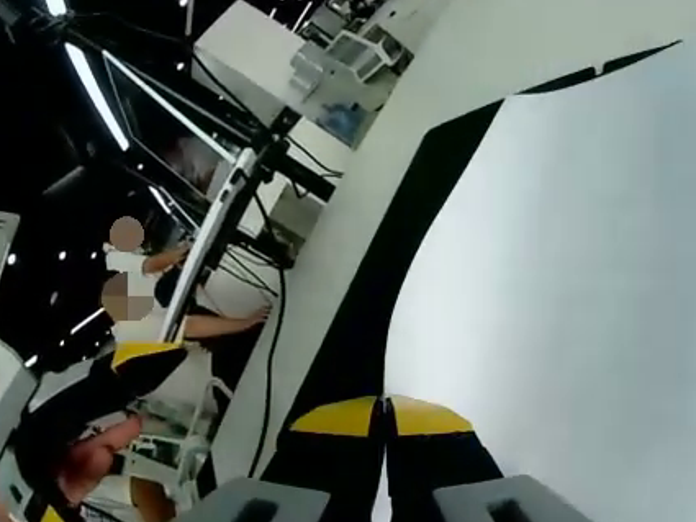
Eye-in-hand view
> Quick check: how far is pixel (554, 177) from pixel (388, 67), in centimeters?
about 311.9 centimeters
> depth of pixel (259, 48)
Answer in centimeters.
about 369.4 centimeters
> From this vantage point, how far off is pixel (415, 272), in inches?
about 8.3 inches
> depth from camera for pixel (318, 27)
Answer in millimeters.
about 4104 millimeters
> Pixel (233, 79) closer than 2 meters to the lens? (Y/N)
N
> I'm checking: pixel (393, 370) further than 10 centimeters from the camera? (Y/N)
Y
